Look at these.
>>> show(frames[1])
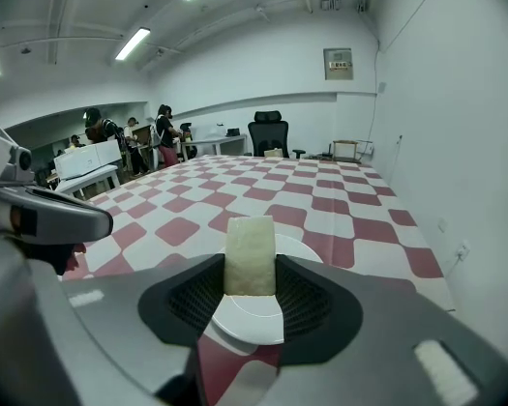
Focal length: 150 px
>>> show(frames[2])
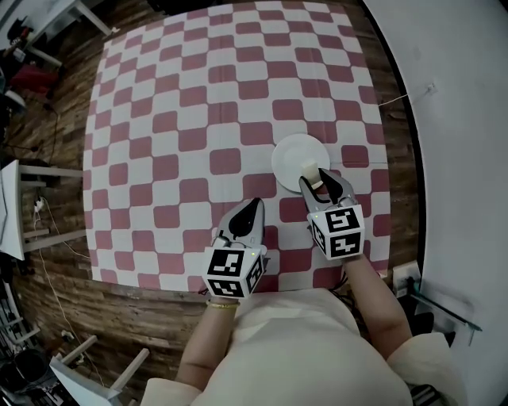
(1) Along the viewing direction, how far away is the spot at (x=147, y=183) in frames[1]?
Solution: Close to 53.2 cm.
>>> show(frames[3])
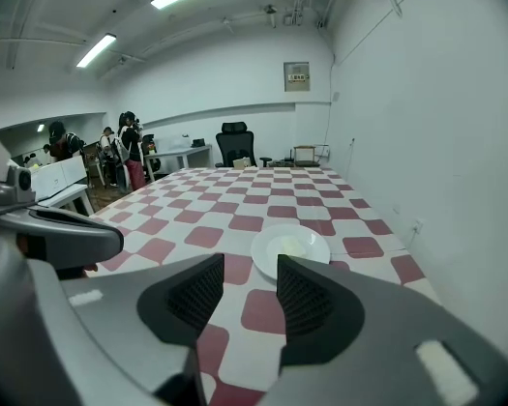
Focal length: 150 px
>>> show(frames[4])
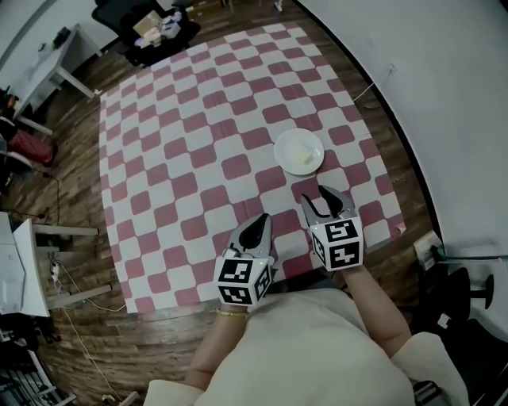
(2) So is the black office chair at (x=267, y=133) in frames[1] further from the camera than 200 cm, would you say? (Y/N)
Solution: N
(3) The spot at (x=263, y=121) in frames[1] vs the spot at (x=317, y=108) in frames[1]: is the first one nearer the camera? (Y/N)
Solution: Y
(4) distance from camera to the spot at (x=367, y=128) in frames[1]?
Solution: 184.8 cm.
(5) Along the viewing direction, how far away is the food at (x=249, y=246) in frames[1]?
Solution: About 10.0 cm from the camera.
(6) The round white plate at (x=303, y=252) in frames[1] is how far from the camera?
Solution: Approximately 20.1 cm.
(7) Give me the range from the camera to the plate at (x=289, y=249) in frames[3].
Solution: Roughly 28.7 cm.
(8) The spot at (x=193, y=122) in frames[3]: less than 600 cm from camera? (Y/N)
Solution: Y
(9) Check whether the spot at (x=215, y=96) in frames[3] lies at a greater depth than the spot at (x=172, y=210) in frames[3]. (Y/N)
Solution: Y
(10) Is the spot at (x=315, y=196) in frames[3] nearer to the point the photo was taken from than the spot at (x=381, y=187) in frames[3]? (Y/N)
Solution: Y
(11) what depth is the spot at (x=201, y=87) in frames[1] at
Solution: Depth: 263.4 cm.
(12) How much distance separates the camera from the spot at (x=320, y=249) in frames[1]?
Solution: Approximately 21.5 cm.
